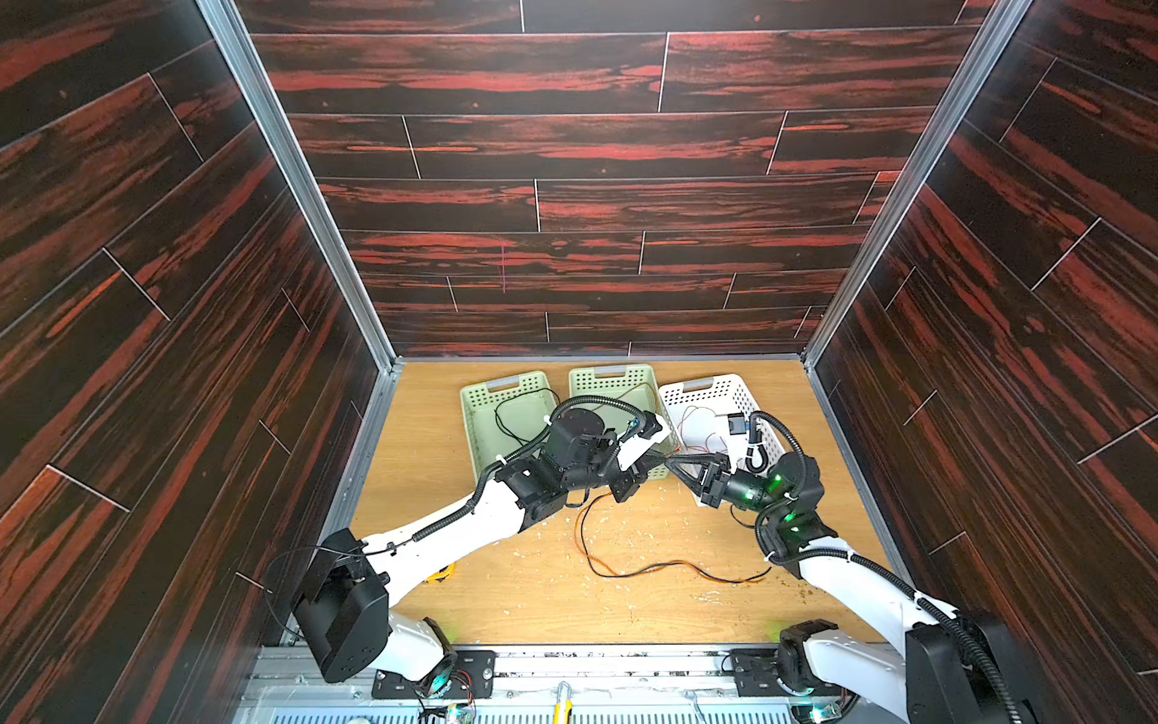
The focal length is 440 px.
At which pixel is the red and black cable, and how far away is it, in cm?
(643, 382), 111.8 cm
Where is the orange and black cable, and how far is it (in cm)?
(760, 575), 85.7 cm
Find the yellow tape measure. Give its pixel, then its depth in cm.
(445, 572), 84.9 cm
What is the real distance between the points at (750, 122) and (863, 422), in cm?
69.9
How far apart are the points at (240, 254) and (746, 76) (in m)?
0.887
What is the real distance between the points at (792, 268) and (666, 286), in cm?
29.2
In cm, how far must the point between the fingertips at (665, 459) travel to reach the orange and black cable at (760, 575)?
33.6
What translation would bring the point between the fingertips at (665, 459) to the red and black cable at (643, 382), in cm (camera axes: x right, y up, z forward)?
1.7, 14.5, 37.2
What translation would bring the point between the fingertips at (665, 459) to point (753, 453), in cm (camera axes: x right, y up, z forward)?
13.0, 1.6, -4.6
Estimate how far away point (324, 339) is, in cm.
96.5
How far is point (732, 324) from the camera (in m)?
1.172
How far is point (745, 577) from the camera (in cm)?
85.9
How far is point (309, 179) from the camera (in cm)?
86.6
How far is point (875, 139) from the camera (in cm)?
81.4
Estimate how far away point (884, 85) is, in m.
0.745
